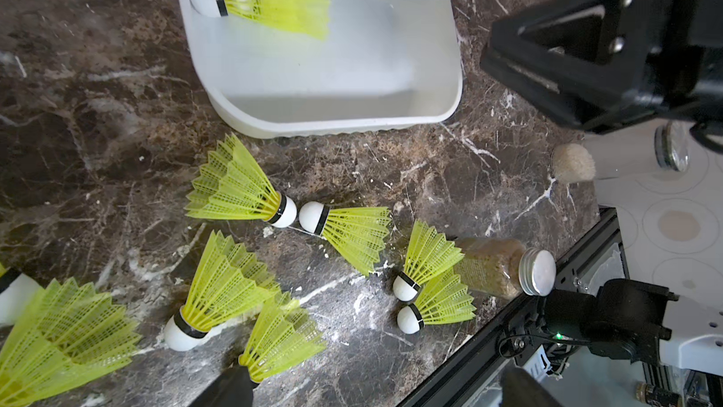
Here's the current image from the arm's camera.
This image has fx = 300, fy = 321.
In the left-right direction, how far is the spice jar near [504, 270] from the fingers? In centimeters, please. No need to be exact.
Right: 13 cm
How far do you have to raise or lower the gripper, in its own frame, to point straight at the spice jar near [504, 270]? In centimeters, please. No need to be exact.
Down: 10 cm
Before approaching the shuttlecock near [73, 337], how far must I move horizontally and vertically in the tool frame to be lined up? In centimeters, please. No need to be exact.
Left: 20 cm; down: 7 cm
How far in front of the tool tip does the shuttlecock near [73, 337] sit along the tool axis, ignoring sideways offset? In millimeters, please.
79 mm
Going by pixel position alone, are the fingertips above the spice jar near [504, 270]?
No
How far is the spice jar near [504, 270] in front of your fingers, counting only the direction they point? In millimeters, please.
181 mm
